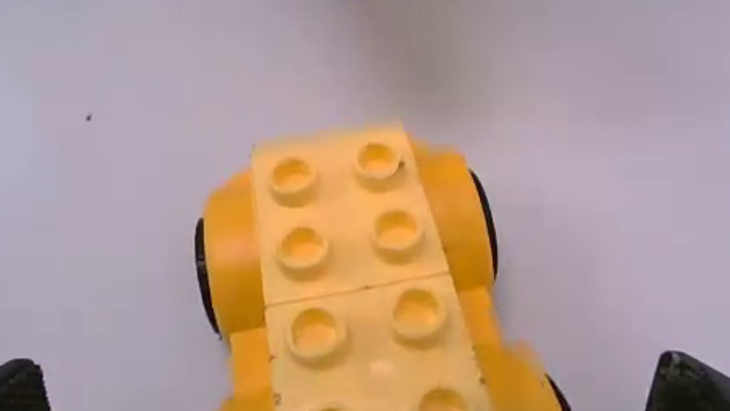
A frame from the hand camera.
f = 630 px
Does dragging the black wheel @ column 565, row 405 rightward take it away from the middle of the image? Answer in JSON.
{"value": "yes"}
Seen from the camera, is the motion left or right when the hand shifts sideways from where the black wheel is to where the pale yellow block @ column 341, row 203 is? Answer in JSON.
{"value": "left"}
